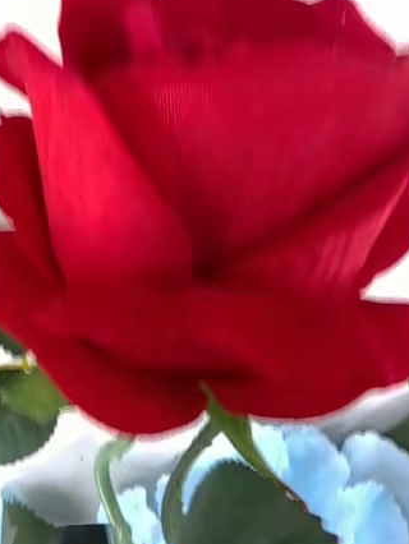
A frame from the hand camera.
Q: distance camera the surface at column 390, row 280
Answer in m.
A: 0.143 meters.
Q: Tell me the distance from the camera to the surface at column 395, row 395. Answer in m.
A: 0.175 meters.
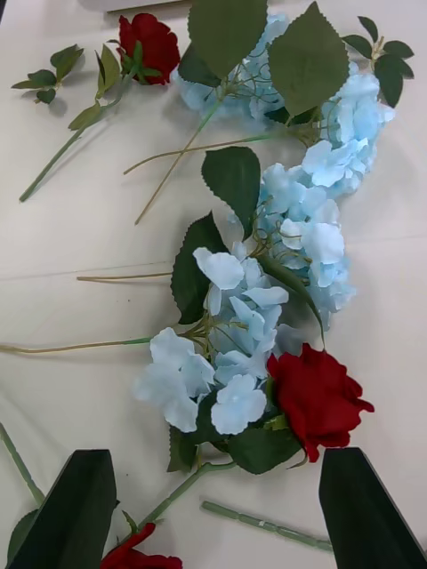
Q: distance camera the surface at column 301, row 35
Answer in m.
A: 0.328 meters.
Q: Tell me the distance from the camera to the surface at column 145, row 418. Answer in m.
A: 0.326 meters.
